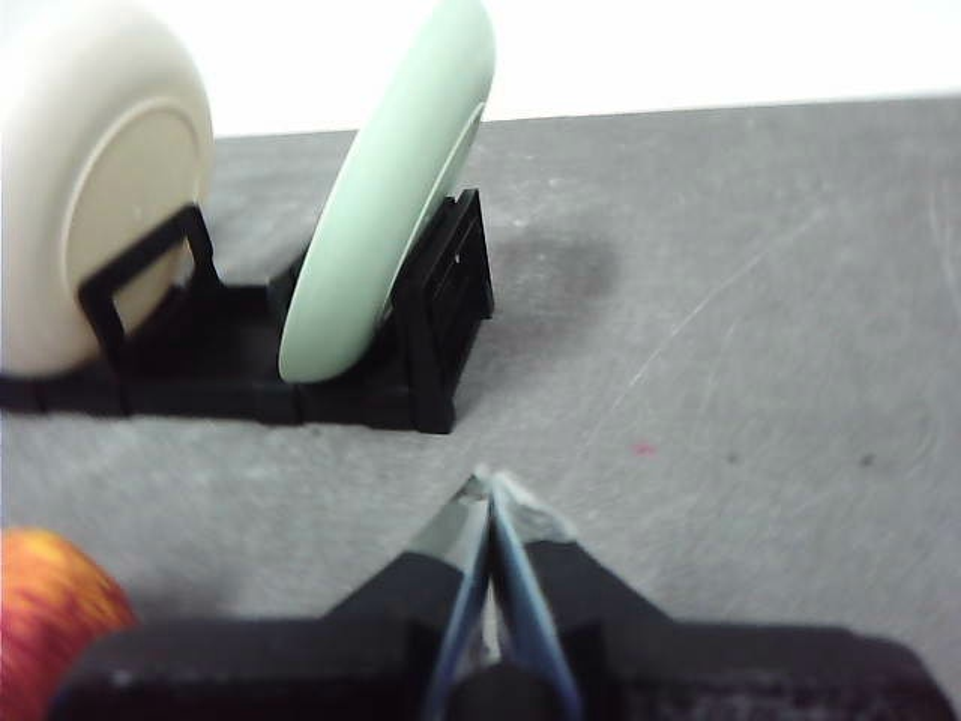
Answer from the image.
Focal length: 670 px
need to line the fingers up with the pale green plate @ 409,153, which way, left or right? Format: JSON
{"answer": "left"}
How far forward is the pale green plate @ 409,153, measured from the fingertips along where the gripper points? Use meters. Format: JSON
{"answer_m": 0.136}
